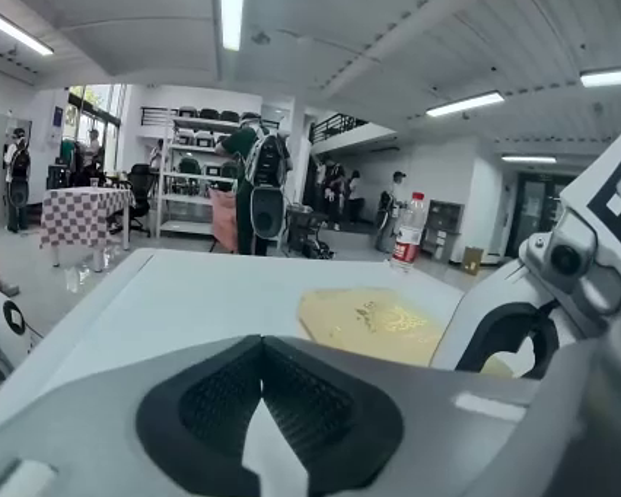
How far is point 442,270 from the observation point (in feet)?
14.531

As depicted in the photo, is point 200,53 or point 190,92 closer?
point 200,53

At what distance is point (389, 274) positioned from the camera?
0.632 metres

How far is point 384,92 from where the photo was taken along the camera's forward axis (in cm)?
339.2

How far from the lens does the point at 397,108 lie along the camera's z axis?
155.50 inches

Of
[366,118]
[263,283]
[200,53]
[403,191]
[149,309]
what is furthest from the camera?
[403,191]

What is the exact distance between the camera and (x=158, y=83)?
2.616 m

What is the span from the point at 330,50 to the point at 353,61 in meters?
0.419

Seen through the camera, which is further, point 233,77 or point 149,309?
point 233,77

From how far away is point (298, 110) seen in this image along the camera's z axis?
3.643 m

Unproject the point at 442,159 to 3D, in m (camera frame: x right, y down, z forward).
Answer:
(3.215, -2.021, 4.819)

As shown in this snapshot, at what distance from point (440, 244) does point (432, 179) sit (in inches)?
60.82

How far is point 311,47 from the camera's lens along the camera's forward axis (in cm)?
229.1

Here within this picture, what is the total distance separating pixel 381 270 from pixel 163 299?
1.838 ft

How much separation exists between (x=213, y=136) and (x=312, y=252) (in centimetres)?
258.4

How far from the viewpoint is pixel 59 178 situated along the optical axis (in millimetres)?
2755

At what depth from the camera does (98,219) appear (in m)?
1.395

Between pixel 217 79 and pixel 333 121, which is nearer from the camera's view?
pixel 217 79

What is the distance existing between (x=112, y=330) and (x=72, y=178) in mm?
6483

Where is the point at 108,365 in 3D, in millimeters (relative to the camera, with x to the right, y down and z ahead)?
(-190, 123, 147)

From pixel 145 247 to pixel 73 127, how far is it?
4.684 metres

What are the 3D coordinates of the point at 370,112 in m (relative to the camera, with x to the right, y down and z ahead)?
(1.368, -2.782, 4.168)

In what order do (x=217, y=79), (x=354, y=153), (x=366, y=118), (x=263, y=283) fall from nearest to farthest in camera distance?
1. (x=263, y=283)
2. (x=217, y=79)
3. (x=366, y=118)
4. (x=354, y=153)
